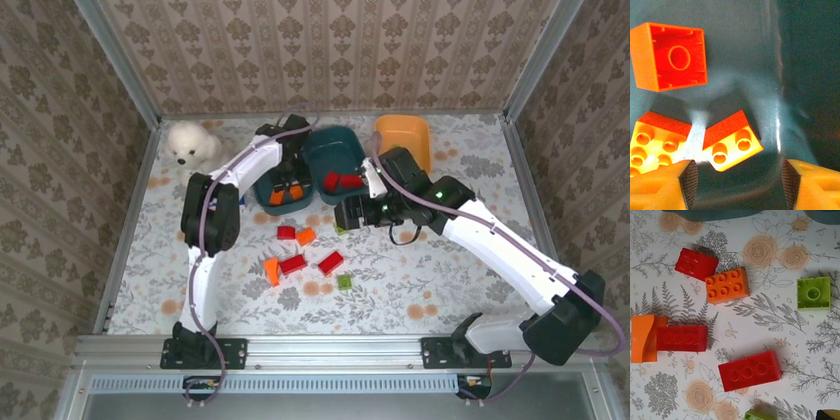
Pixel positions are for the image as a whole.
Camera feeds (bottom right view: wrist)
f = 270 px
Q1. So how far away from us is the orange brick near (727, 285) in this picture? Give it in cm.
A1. 31 cm.

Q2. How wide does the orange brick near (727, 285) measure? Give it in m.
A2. The orange brick near (727, 285): about 0.03 m.

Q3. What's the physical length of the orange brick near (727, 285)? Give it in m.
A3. Roughly 0.05 m at its longest.

